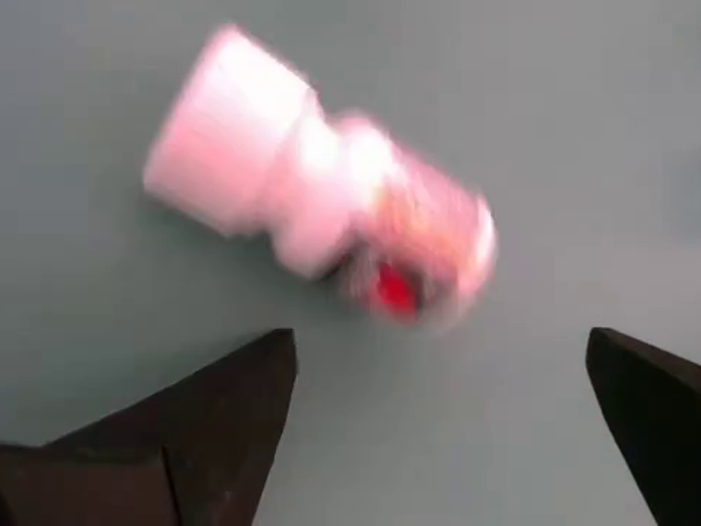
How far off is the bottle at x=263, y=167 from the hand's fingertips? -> 5.5cm.
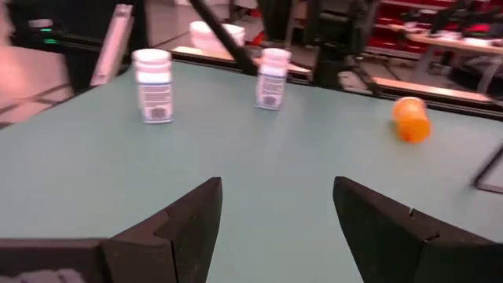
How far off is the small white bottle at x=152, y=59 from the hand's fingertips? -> 24.7cm.
